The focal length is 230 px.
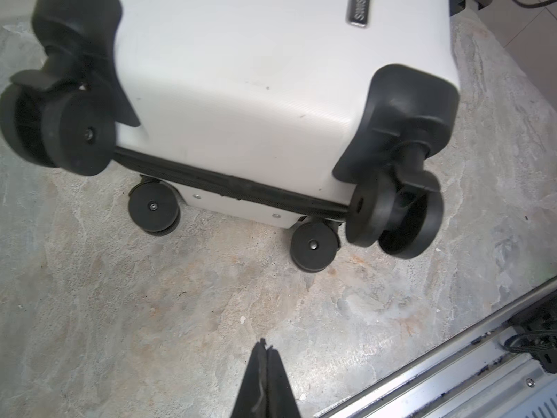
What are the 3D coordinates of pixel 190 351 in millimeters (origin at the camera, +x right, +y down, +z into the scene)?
(-107, 162, 269)

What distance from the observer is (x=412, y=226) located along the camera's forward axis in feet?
0.465

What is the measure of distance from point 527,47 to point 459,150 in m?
0.328

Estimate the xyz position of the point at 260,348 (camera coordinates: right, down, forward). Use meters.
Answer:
(-0.007, 0.050, 0.087)

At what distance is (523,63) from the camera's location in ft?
1.761

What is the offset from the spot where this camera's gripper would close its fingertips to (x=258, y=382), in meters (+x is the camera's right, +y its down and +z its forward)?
(0.002, -0.007, -0.023)

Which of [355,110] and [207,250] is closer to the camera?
[355,110]

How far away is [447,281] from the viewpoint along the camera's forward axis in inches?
13.90

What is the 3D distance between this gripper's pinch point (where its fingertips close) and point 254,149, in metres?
0.116

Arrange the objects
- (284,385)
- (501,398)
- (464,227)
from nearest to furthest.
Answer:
(284,385)
(501,398)
(464,227)

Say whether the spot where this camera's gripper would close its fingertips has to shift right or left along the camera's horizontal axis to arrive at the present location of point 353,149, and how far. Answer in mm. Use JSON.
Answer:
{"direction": "right", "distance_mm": 53}

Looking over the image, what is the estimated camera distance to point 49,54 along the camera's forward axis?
0.130m

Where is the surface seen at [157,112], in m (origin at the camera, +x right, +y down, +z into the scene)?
(-0.078, -0.057, 0.146)

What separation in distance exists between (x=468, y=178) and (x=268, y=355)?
0.476 metres

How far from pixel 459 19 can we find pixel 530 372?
2.055 feet

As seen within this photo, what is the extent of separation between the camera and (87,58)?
0.132 meters

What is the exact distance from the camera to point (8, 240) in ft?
0.898

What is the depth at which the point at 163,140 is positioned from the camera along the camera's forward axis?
0.554 feet

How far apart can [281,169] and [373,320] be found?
0.253 m

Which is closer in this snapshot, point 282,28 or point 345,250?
point 282,28

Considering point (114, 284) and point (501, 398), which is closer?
point (114, 284)

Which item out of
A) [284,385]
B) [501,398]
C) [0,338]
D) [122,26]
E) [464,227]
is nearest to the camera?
[284,385]

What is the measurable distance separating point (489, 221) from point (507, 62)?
348mm

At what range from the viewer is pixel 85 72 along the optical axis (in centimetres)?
13.6

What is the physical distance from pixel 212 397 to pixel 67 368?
17.1cm

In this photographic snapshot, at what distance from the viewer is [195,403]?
0.830 ft

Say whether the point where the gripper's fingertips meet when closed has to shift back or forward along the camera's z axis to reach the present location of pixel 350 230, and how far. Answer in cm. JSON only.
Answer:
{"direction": "forward", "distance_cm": 6.7}
